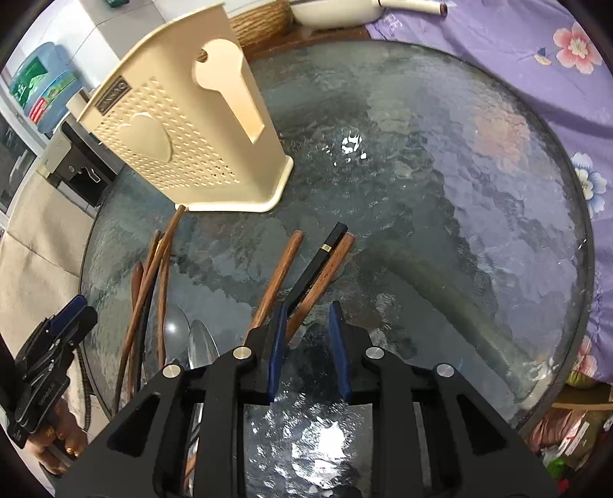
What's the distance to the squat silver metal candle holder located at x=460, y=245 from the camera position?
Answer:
There isn't a squat silver metal candle holder in this view.
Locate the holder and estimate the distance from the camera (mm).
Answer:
x=184, y=126, 114 millimetres
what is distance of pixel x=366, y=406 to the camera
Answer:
Close to 110 millimetres.
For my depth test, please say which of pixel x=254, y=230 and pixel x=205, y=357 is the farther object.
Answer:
Pixel x=254, y=230 lies farther out.
